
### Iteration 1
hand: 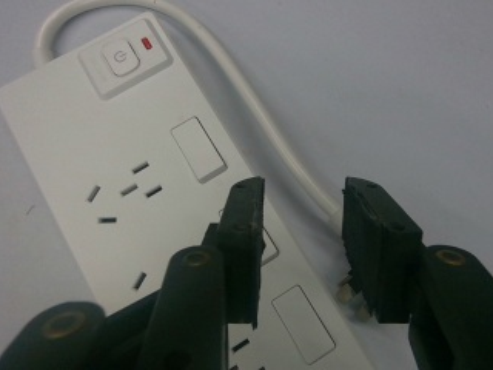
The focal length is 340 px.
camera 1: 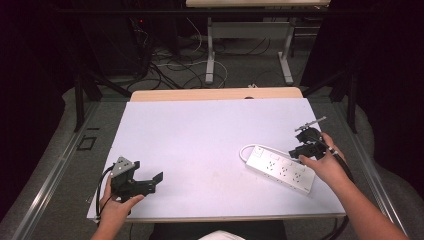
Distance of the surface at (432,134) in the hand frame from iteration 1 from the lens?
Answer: It's 17.2 cm away.
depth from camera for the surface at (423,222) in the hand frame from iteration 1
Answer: It's about 16.4 cm away.

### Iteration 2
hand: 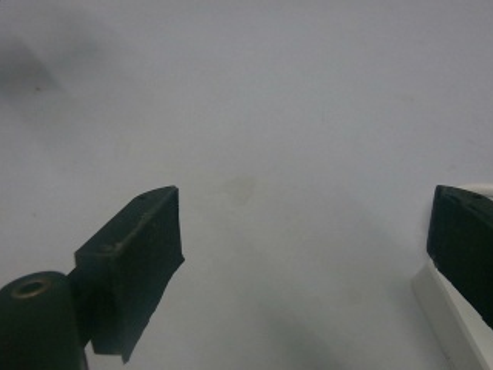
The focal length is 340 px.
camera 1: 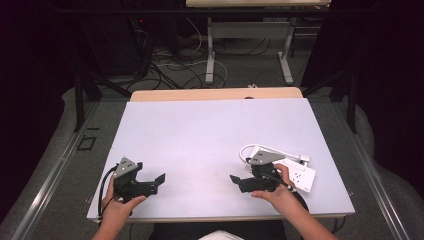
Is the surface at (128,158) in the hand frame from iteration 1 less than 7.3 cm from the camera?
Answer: No
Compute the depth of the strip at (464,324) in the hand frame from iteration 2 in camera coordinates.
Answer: 12.1 cm.
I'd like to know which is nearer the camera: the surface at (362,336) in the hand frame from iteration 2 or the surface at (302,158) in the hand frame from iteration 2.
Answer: The surface at (362,336) in the hand frame from iteration 2, it seems.
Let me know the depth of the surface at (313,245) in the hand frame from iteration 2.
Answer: I'd estimate 17.4 cm.
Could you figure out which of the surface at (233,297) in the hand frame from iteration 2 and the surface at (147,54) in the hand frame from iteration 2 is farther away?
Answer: I think the surface at (147,54) in the hand frame from iteration 2.
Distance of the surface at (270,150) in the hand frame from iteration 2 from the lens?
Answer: It's roughly 22.0 cm from the lens.
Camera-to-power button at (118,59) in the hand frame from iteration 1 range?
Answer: The depth is 16.3 cm.
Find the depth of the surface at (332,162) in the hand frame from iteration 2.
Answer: Depth: 20.8 cm.
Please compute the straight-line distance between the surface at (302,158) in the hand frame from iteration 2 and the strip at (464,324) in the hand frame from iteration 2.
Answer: Approximately 12.5 cm.
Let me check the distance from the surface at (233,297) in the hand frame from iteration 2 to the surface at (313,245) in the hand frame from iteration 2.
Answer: ~4.9 cm
